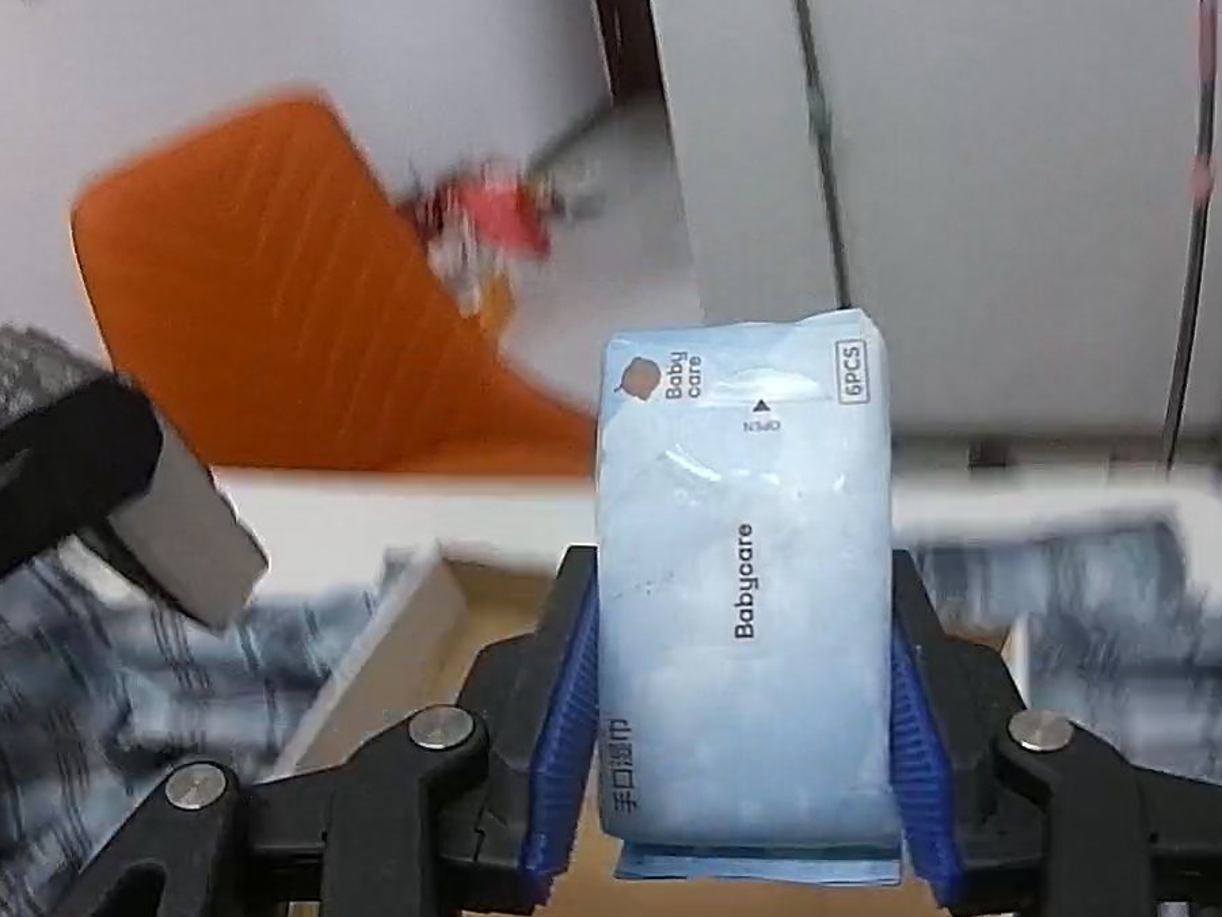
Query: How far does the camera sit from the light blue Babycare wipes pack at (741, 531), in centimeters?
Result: 10.6
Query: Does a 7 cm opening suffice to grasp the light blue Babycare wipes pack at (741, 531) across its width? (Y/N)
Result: Y
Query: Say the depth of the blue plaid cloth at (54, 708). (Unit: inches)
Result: 9.9
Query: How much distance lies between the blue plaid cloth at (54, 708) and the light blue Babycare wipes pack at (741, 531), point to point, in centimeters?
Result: 35.6
